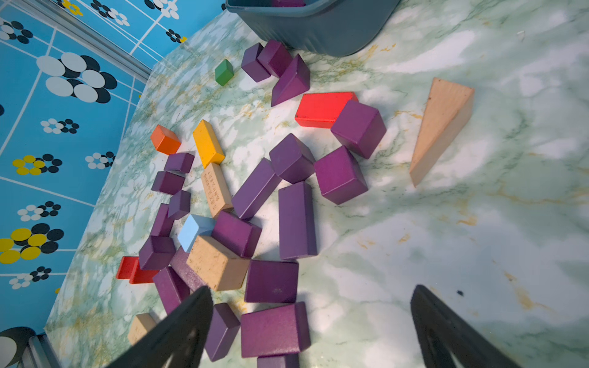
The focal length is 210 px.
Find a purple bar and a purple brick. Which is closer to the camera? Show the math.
Purple bar: pixel (262, 180), depth ≈ 21.1 cm
Purple brick: pixel (340, 178), depth ≈ 14.8 cm
Comparison: 14.8 < 21.1
Answer: purple brick
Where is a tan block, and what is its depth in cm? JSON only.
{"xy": [221, 269], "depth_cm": 18.1}
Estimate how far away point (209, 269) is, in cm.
18.9
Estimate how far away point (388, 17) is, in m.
0.201
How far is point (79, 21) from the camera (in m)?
0.547
